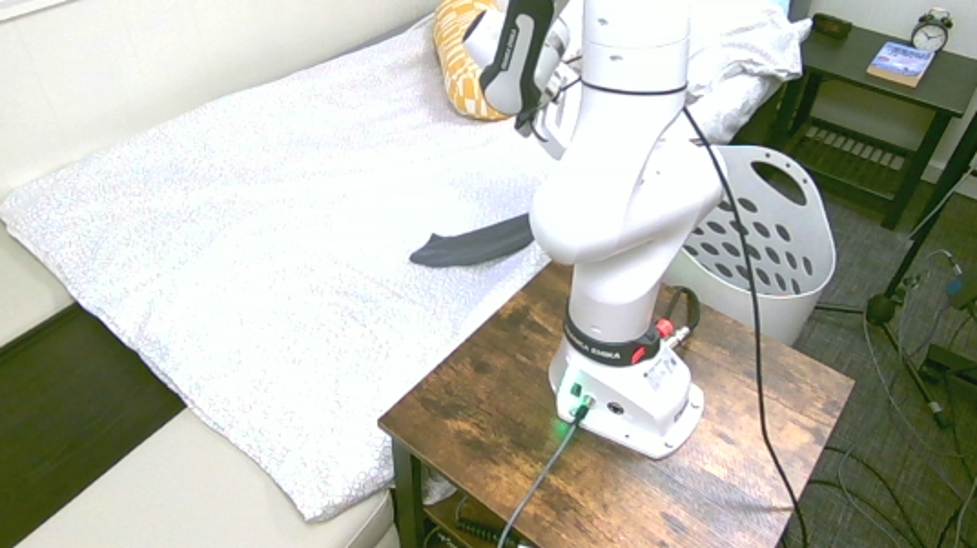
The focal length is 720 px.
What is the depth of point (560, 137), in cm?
120.6
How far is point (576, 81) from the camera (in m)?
1.319
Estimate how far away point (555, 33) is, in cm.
109.8
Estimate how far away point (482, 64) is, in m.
1.186
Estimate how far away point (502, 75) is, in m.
1.049
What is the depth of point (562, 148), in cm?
120.6
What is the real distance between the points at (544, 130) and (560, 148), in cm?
4.3
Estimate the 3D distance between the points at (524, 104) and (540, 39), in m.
0.134
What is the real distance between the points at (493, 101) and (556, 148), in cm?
16.9
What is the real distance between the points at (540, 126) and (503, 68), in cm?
18.5
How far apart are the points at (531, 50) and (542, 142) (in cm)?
25.0
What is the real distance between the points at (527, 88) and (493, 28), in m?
0.147
